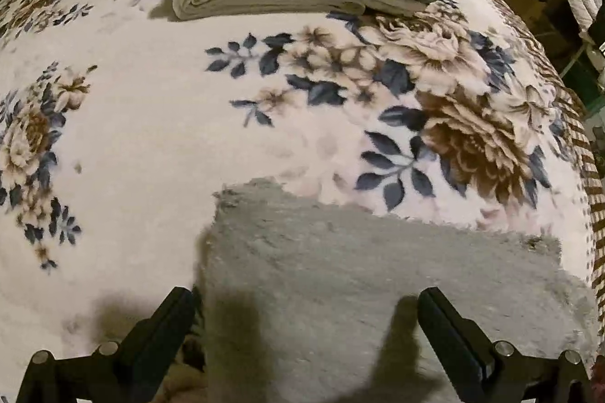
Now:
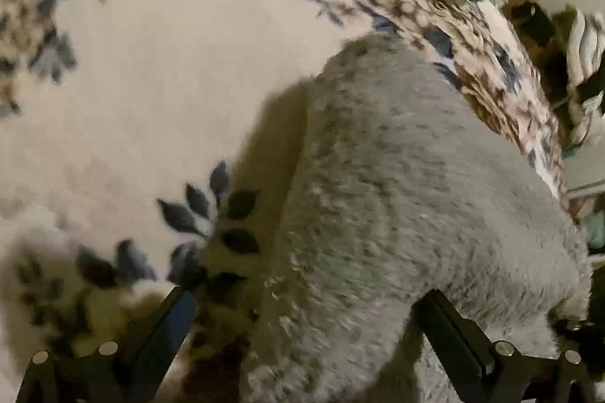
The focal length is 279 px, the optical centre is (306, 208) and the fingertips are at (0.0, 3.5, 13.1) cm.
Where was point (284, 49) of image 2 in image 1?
[219, 176]
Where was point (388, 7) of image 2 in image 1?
[327, 66]
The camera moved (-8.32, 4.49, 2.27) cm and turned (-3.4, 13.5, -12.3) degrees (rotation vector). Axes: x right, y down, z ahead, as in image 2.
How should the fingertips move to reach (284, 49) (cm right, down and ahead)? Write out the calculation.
In image 1: (219, 176)
Lens distortion: large, but it has little effect on this depth
Without the rotation = (219, 176) rotated by (3.4, -13.5, 12.3) degrees = (151, 127)
Parallax in x = 151 - 284 = -133 px
Pixels from centre = 151 - 306 = -155 px
Depth = (focal length * move right - pixels from centre * move ahead) / parallax = (279 * (-8.32) - (-155) * 2.27) / (-133) = (-2321.28 - (-351.85)) / (-133) = -1969.43 / (-133) = 14.8 cm
Right of the camera ~ -1.3 cm
Down from the camera ~ -9.6 cm
Offset = (right, down, depth) - fingertips = (-1.3, -9.6, 14.8) - (0.0, 3.5, 13.1) = (-1.3, -13.1, 1.7) cm
Would closing now pinch that exact spot? no
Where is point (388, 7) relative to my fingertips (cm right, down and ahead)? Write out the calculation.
In image 1: (327, 66)
Lens distortion: too large to triangulate
Depth by eye ~ 20.3 cm
Right of the camera ~ 7.7 cm
Down from the camera ~ -18.8 cm
Offset = (right, down, depth) - fingertips = (7.7, -18.8, 20.3) - (0.0, 3.5, 13.1) = (7.7, -22.3, 7.2) cm
Would closing now pinch that exact spot? no
